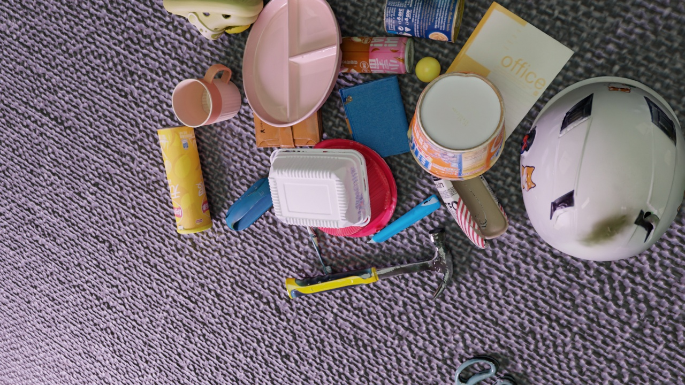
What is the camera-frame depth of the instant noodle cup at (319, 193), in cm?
80.8
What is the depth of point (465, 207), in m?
0.775
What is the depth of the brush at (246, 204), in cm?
94.4
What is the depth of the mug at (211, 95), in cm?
89.3
